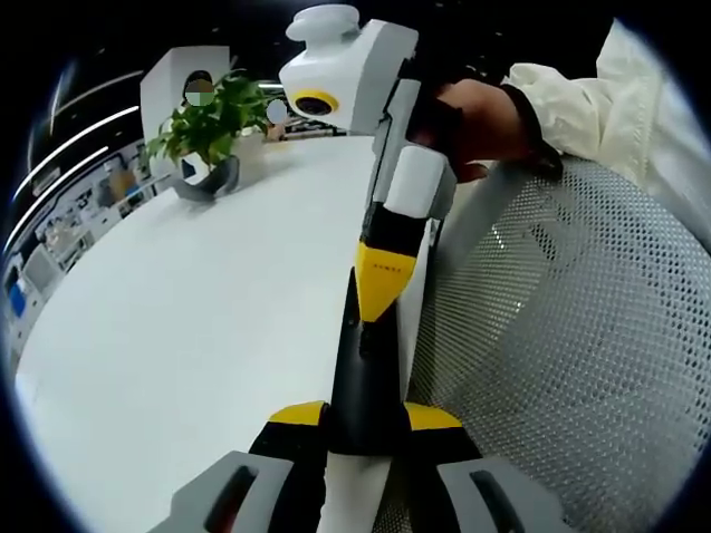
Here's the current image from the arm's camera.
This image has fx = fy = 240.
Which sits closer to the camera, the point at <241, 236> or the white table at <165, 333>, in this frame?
white table at <165, 333>
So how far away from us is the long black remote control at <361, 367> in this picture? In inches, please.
4.5
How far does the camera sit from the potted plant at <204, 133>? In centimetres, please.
41.2
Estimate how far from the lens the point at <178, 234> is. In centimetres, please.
33.6
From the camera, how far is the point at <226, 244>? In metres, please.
0.280
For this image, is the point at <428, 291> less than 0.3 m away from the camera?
yes
